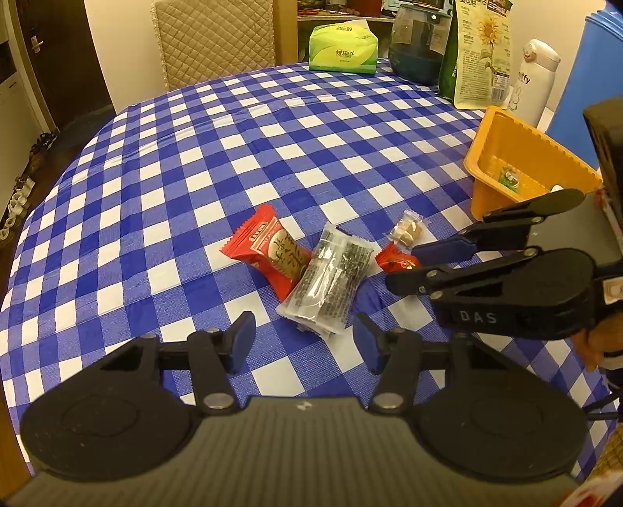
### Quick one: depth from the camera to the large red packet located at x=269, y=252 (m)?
0.196m

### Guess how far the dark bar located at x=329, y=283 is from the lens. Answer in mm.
201mm

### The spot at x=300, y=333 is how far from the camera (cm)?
20.2cm

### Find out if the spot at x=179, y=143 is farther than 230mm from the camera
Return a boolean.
true

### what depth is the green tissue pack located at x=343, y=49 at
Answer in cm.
46.0cm

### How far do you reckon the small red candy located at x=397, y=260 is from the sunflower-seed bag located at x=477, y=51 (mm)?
477mm

